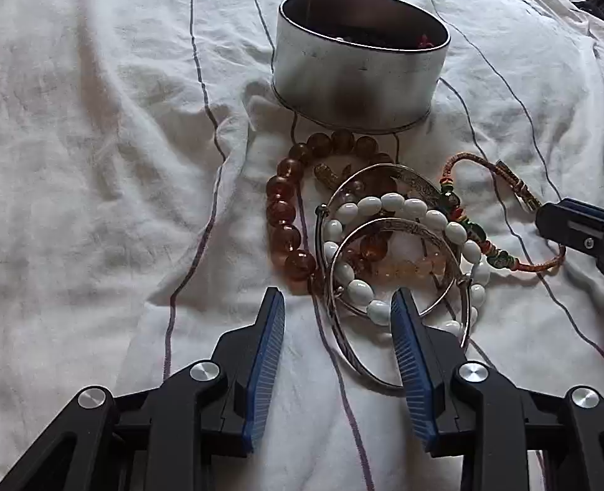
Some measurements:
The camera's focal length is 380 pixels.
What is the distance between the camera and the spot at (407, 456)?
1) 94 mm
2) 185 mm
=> 1)
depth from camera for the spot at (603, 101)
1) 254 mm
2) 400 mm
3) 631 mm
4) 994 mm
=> 1)
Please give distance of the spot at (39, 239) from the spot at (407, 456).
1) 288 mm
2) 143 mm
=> 2)
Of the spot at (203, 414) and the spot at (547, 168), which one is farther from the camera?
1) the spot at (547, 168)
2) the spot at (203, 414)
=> 1)
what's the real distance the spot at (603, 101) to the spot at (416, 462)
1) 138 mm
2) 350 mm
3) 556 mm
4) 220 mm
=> 2)
